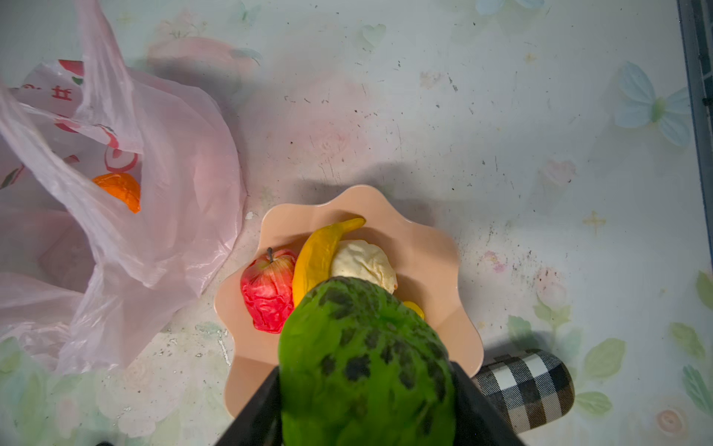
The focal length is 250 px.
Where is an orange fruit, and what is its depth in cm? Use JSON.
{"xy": [120, 184], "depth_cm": 29.3}
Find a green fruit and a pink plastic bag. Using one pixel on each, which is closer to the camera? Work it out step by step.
Green fruit: pixel (365, 366), depth ~ 7.0 cm
Pink plastic bag: pixel (95, 118), depth ~ 18.4 cm
Depths: 7.0 < 18.4
Closer: green fruit
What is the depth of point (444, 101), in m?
0.332
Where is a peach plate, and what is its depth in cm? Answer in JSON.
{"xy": [422, 251], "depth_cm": 26.2}
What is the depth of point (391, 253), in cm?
28.3
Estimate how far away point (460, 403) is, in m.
0.074
